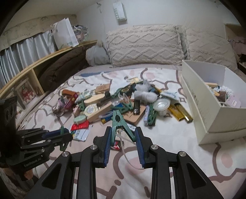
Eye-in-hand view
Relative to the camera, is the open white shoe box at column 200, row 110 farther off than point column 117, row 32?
No
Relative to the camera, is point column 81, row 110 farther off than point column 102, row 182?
Yes
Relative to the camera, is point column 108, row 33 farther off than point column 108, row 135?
Yes
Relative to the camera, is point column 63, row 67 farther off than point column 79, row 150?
Yes
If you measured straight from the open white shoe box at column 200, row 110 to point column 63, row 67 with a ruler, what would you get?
91.3 centimetres
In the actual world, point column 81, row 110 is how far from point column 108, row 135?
28.3 centimetres
